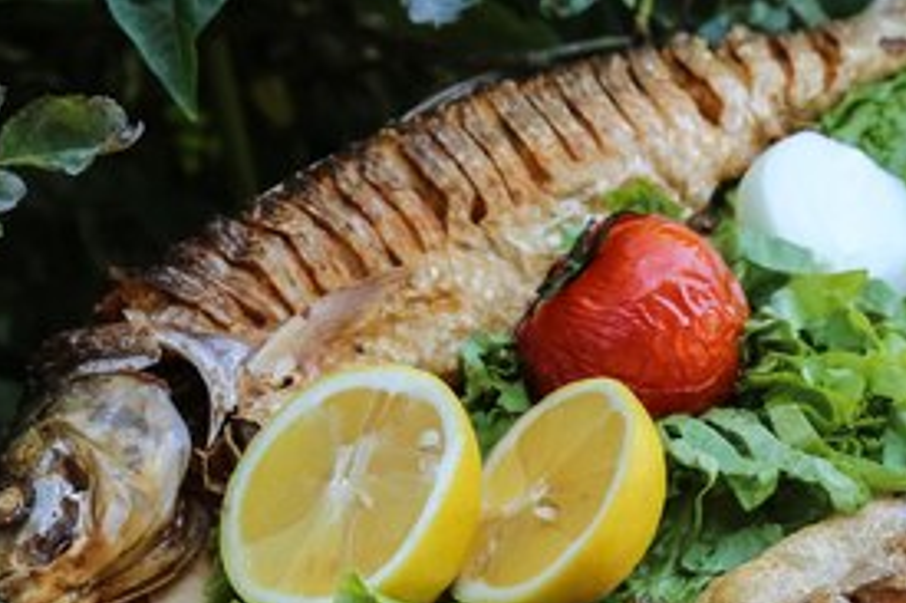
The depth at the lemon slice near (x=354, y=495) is eighty-one centimetres.
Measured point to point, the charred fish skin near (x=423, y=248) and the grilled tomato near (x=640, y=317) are eight centimetres apart.
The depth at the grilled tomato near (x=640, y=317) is eighty-six centimetres.
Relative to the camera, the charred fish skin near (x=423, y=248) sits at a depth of ninety-one centimetres.
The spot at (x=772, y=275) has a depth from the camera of ninety-one centimetres.
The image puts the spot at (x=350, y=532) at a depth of eighty-one centimetres.
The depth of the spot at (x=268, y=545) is eighty-two centimetres.
